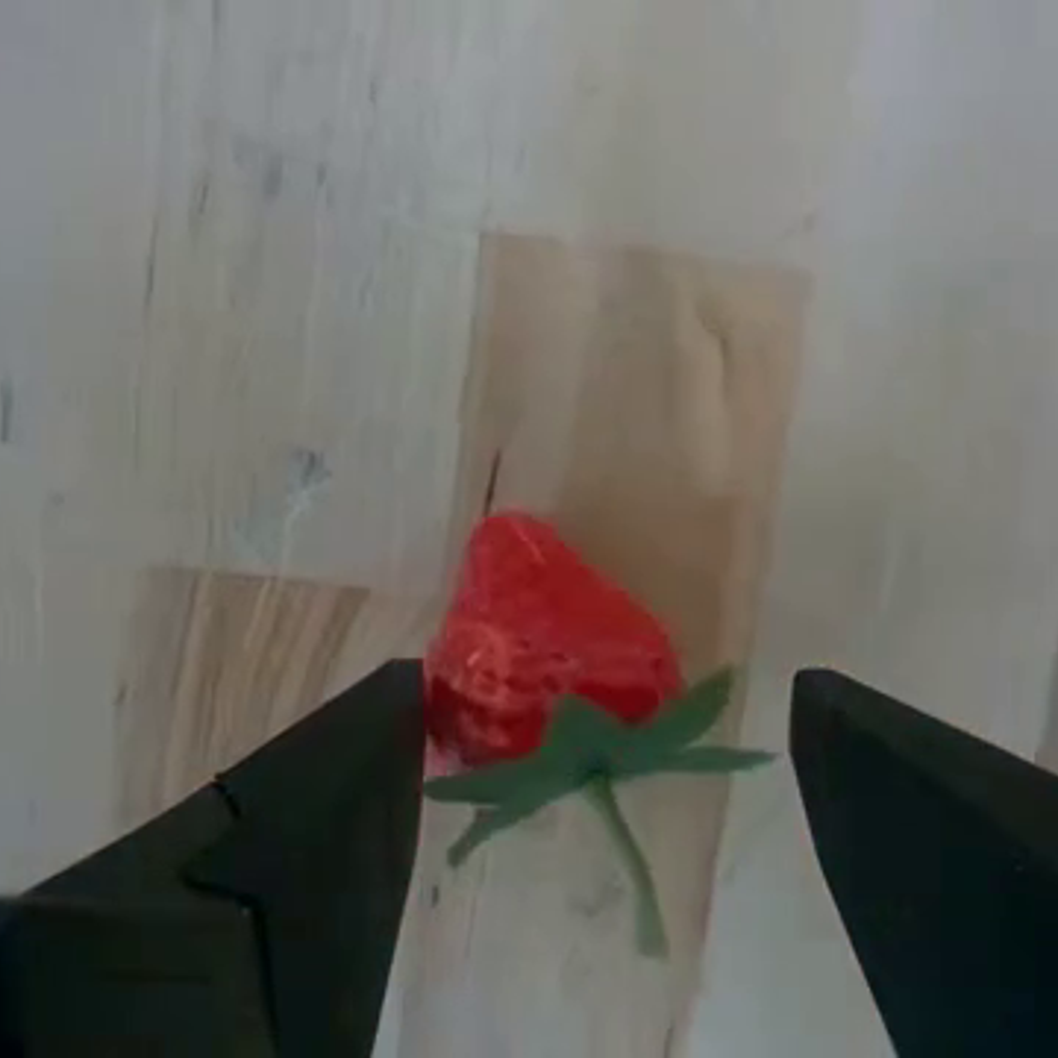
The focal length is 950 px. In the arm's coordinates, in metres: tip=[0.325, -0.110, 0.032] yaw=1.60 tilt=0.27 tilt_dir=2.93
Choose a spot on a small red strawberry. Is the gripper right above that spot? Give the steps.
Small red strawberry: at (536, 653)
Spot straight below the gripper: (613, 703)
Error right in the picture ≈ -0.009 m
Error up in the picture ≈ 0.007 m
Picture right, in the arm's axes = (cos(yaw), sin(yaw)) = (cos(1.60), sin(1.60)) = (-0.029, 1.000)
Picture up, in the arm's axes = (-sin(yaw), cos(yaw)) = (-1.000, -0.029)
Move = error right × picture right + error up × picture up = -0.009 × (-0.029, 1.000) + 0.007 × (-1.000, -0.029) = (-0.007, -0.009) m
Target = tip + move = (0.325, -0.110) + (-0.007, -0.009) = (0.318, -0.119) m
Distance to move = √((-0.007)² + (-0.009)²) = 0.011 m
Lined up (within 0.02 m)? 0.011 < 0.02, so yes
